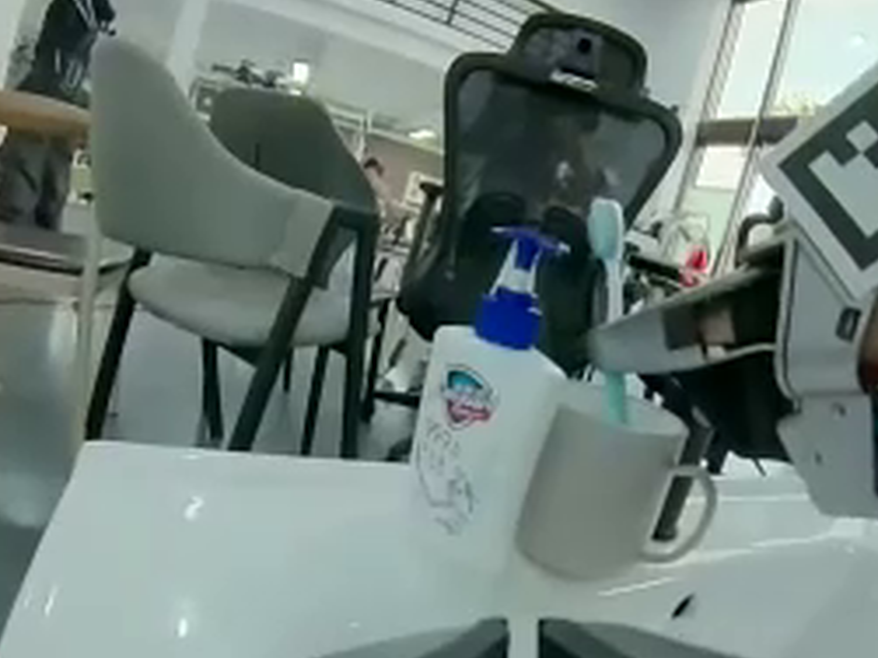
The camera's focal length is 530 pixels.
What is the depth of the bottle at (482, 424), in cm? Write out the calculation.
Real size ≈ 16.4 cm
Endpoints: (451, 552), (531, 233)
Size in pixels = √((531 - 451)² + (552 - 233)²) = 329 px
Distance = focal length × real size / size in pixels = 530 × 16.4 / 329 = 26.4 cm
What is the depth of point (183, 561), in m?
0.203
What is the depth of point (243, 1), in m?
4.384
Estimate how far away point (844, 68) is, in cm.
411.1
